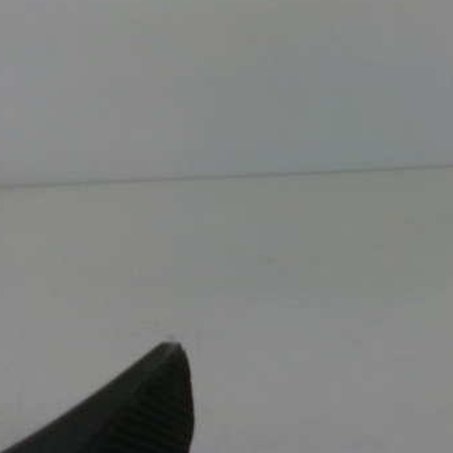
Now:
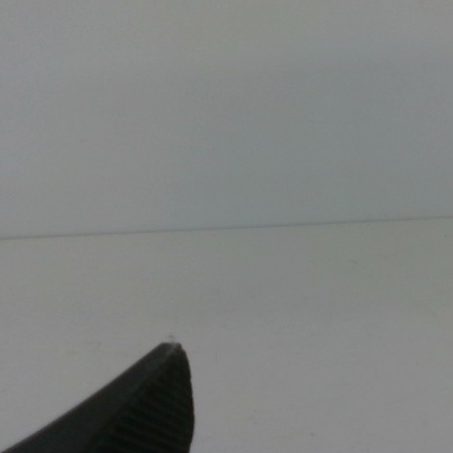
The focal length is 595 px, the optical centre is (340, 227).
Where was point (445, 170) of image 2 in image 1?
out of view
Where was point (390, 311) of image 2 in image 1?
out of view
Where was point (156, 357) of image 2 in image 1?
on the gripper
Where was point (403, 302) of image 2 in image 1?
out of view
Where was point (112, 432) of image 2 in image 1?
on the gripper
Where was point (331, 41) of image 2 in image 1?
out of view
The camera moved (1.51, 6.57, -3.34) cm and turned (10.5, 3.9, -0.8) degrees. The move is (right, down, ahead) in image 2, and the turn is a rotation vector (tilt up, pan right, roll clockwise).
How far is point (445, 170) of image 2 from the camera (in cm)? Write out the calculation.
Same point in image 1: out of view, so can't triangulate
Estimated depth ≈ 62.6 cm
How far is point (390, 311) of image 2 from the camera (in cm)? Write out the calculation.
Same point in image 1: out of view, so can't triangulate
Estimated depth ≈ 49.5 cm
